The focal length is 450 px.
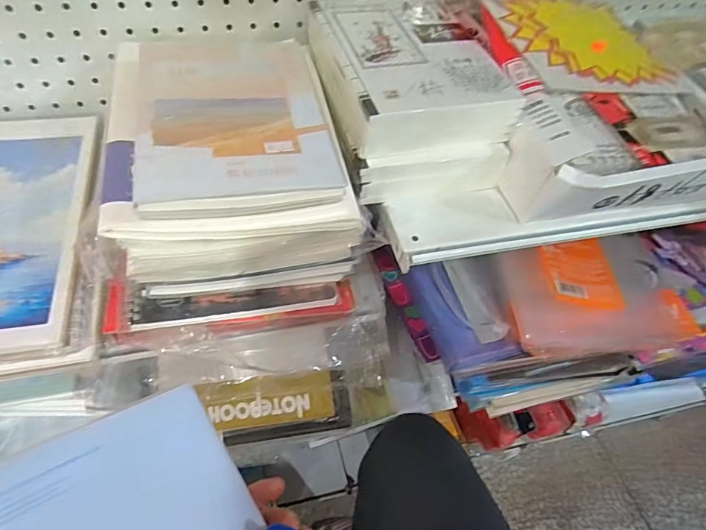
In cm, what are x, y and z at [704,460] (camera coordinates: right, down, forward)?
(86.9, 48.6, 113.4)

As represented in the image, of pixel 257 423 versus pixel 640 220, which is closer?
pixel 640 220

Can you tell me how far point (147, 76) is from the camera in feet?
1.240

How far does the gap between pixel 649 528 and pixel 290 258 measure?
1.156 m

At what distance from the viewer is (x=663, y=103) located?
1.497 feet

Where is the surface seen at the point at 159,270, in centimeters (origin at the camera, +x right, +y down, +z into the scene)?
(-14.9, 0.5, 34.4)

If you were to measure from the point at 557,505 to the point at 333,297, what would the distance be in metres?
0.968

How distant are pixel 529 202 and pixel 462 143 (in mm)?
76

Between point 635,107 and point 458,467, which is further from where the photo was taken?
point 458,467

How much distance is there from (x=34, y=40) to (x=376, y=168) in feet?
1.209

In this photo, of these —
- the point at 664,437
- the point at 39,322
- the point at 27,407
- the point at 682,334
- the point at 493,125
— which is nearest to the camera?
the point at 39,322

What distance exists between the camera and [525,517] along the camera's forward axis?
1.023m

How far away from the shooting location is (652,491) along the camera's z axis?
1.088 meters

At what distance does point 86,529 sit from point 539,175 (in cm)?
39.8

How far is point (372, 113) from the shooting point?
36.3cm

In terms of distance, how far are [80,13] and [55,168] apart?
150mm

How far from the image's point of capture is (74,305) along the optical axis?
1.235 ft

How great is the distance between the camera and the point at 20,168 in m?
0.440

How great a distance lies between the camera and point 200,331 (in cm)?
37.7

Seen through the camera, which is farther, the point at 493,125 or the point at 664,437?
the point at 664,437

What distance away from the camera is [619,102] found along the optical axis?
43.5 cm

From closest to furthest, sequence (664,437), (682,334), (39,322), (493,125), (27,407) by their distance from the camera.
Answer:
(39,322), (493,125), (27,407), (682,334), (664,437)

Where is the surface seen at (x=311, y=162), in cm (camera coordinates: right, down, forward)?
(-3.1, -7.3, 33.4)
